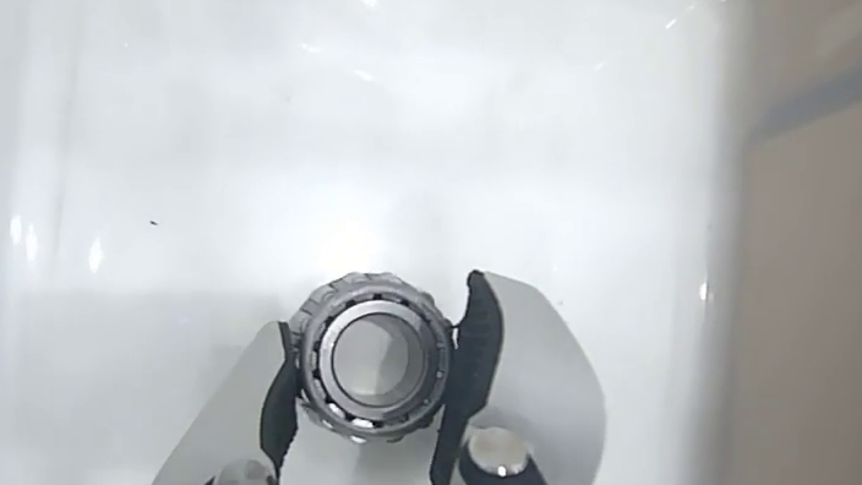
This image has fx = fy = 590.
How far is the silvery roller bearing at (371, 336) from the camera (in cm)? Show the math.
Physical span ≈ 3.4 cm
Edges: (371, 274), (371, 437)
Span in pixels = 437 - 274 = 163 px
Depth = focal length · physical span / span in pixels = 590 · 3.4 / 163 = 12.3 cm
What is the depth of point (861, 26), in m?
0.110
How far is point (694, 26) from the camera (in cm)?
14.4
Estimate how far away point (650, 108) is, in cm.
14.4
